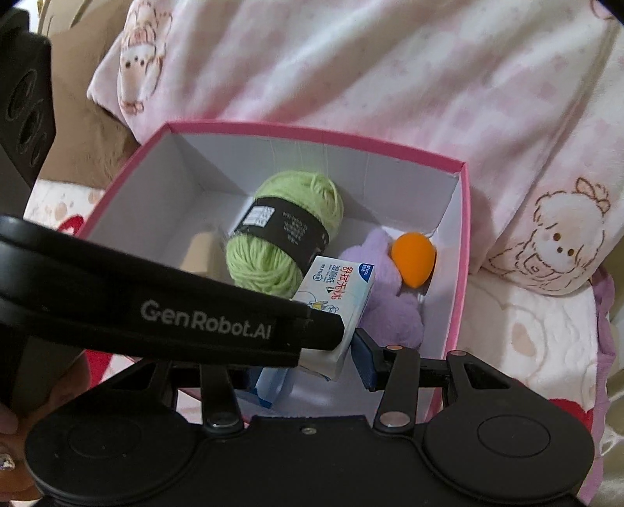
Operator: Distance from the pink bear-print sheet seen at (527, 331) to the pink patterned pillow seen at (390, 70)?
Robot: About 262 millimeters
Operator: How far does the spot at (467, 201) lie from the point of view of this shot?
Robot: About 171 millimeters
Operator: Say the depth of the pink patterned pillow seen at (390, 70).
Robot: About 178 millimeters
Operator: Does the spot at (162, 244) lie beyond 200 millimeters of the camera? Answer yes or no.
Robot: Yes
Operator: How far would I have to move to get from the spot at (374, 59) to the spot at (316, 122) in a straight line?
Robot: About 76 millimeters
